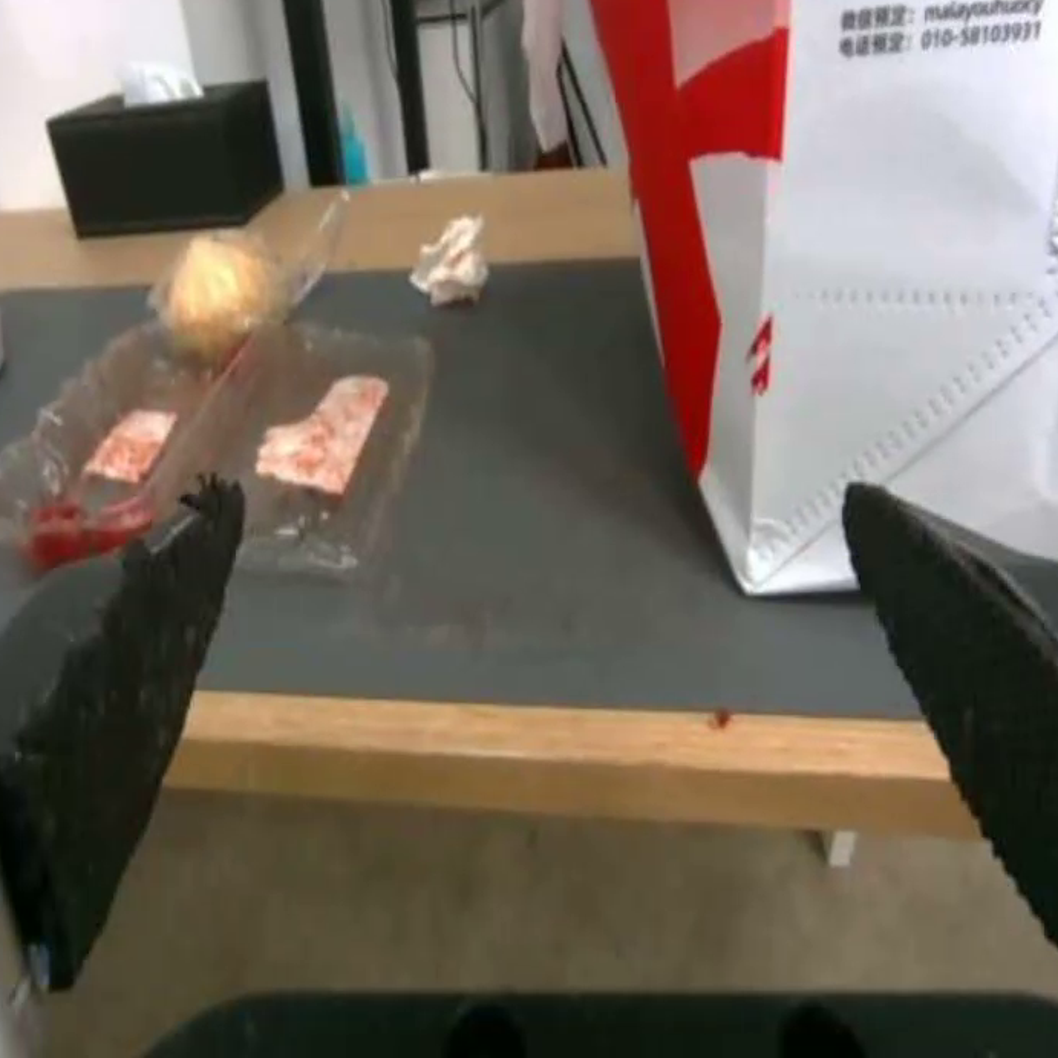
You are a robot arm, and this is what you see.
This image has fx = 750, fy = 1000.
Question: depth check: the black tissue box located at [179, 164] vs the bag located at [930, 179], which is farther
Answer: the black tissue box

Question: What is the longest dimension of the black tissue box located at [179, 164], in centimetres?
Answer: about 23.1 centimetres

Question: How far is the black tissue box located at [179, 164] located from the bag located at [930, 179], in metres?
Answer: about 0.765 metres

